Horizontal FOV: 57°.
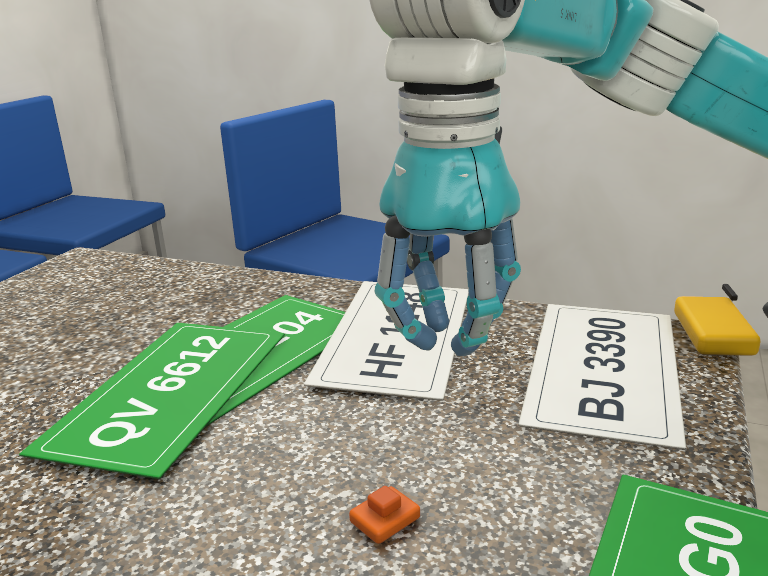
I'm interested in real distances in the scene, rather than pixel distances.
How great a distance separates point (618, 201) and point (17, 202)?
2066mm

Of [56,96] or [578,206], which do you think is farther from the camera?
[56,96]

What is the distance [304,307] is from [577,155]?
1623 mm

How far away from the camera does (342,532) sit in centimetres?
59.5

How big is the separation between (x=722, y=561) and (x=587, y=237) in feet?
6.551

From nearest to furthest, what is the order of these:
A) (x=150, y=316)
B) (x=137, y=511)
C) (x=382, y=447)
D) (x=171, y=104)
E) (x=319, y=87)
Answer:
(x=137, y=511)
(x=382, y=447)
(x=150, y=316)
(x=319, y=87)
(x=171, y=104)

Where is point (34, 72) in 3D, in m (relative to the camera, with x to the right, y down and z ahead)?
(-1.280, -0.789, 2.591)

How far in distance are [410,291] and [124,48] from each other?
2337 mm

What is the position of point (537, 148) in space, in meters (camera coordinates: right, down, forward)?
(0.521, -0.473, 2.399)

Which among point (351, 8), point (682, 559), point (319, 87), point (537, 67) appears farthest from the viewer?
point (319, 87)

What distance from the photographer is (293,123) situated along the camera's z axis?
2074 mm

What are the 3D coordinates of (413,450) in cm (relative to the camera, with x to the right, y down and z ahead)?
(2.9, 16.0, 69.5)

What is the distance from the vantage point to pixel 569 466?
0.663 meters

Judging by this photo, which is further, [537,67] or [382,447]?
[537,67]

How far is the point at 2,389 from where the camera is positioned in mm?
833

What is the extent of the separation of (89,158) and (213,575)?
266.9cm

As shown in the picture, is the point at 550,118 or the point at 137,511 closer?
the point at 137,511

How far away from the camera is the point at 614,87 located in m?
0.584

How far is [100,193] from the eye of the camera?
9.720ft

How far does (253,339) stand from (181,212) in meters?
2.314

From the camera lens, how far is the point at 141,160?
304.6 cm

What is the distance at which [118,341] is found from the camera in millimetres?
936

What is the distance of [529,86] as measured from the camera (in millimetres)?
2330
